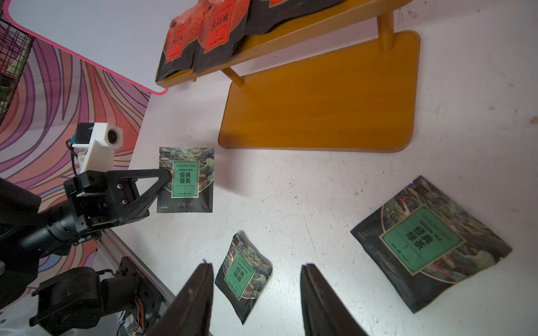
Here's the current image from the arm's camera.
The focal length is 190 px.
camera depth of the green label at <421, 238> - 17 cm
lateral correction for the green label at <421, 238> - right
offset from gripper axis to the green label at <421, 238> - 15 cm right; 4 cm down
